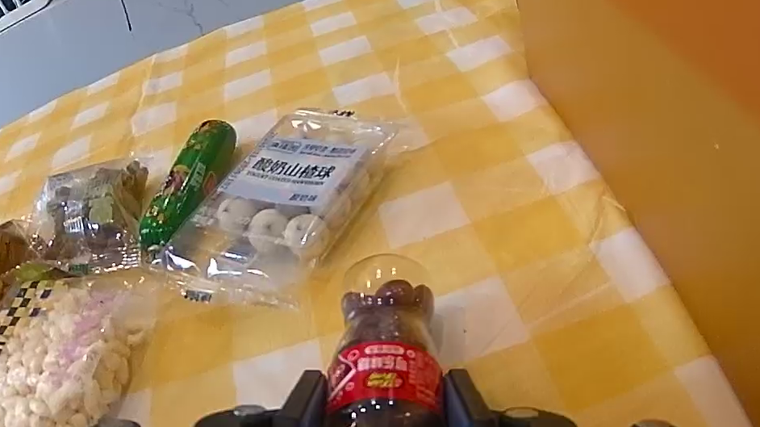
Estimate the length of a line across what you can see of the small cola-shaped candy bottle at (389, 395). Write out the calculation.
Physical size ≈ 2.3 cm
Endpoints: (329, 395), (441, 395)
Apparent size = 441 - 329 = 112 px
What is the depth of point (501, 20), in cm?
33.4
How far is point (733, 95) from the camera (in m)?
0.111
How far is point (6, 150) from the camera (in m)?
0.392
